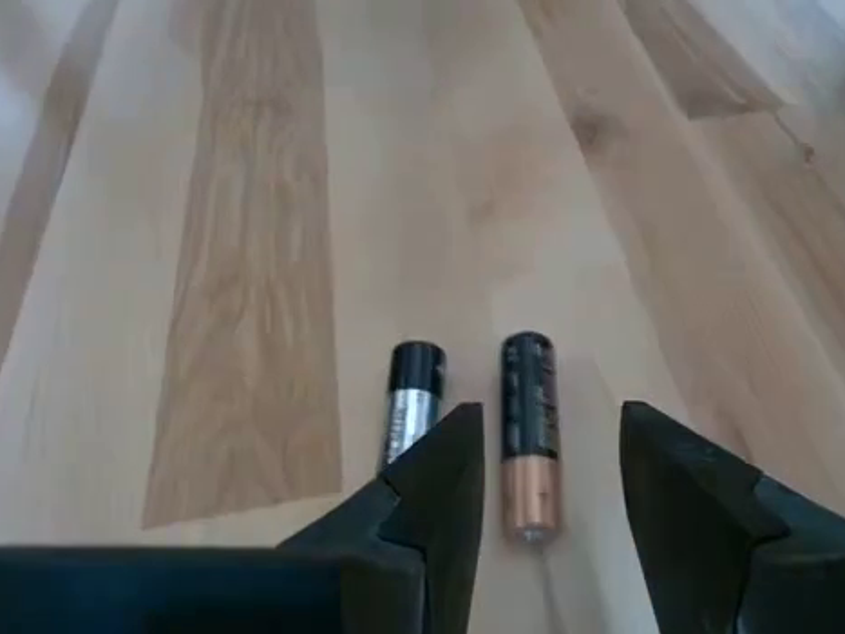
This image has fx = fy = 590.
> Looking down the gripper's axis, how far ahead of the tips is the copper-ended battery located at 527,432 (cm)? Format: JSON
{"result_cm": 2.4}
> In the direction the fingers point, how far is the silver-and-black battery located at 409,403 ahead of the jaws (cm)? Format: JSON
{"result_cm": 2.8}
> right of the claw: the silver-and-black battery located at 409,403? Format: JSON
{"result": false}
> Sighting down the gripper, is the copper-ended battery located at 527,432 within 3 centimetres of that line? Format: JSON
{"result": true}
